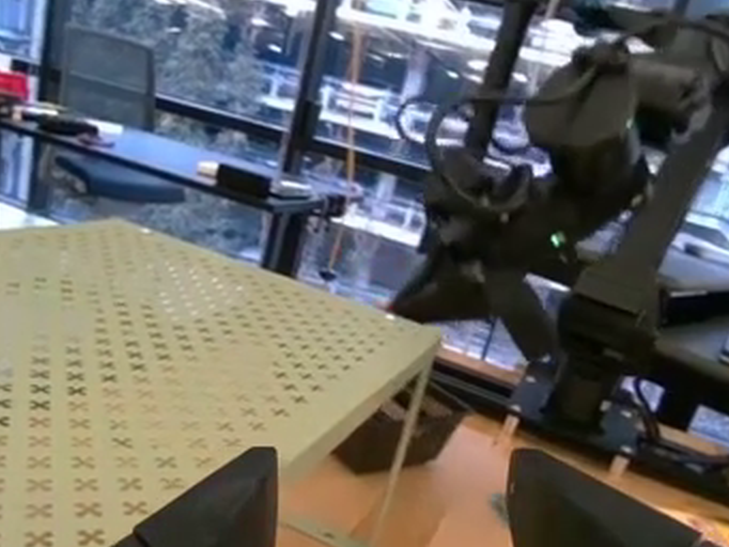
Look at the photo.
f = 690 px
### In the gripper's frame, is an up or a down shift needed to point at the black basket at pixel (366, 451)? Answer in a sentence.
In the gripper frame, the vertical direction toward the black basket at pixel (366, 451) is down.

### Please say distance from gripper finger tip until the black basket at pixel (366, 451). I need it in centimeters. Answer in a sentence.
From the fingertips, the distance to the black basket comes to 43.3 centimetres.

